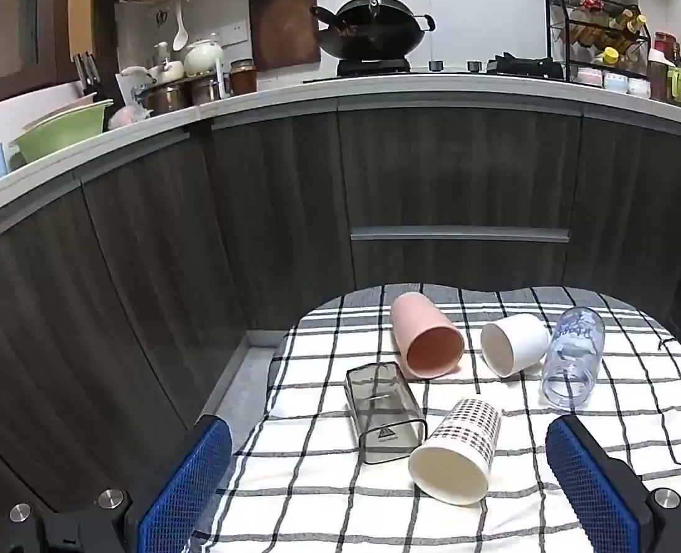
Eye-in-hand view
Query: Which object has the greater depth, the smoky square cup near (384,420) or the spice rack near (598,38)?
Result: I'd go with the spice rack.
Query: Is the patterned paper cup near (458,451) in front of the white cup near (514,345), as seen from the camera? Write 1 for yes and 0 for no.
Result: 1
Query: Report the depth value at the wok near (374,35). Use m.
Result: I'd estimate 0.91 m.
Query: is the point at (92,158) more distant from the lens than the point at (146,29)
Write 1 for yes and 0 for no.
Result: 0
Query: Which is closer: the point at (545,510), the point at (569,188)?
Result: Should be the point at (545,510).
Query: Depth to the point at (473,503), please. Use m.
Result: The depth is 0.29 m.
